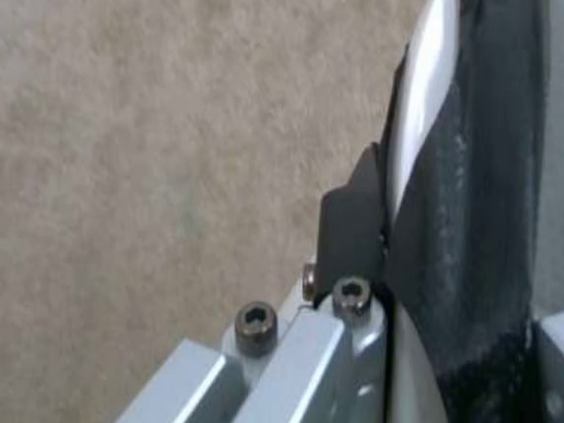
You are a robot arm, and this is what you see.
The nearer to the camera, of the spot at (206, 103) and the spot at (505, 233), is the spot at (505, 233).
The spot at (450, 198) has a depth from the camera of 91 mm.
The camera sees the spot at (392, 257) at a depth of 96 mm.
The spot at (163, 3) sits 640 mm from the camera.
